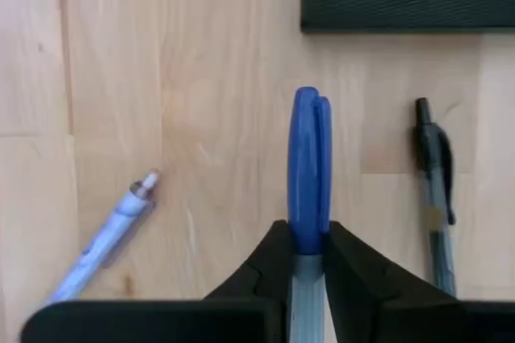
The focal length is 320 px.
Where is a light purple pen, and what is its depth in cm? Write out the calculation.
Position in the image: (136, 202)
Edges: (95, 235), (114, 249)
Size in the image = √((114 − 95)² + (249 − 235)²) = 24 px
Physical size ≈ 1.1 cm
Distance = focal length × physical size ÷ size in the image = 320 × 1.1 ÷ 24 = 14.7 cm
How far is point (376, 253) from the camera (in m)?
0.078
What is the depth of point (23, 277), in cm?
17.2
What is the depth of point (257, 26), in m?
0.145
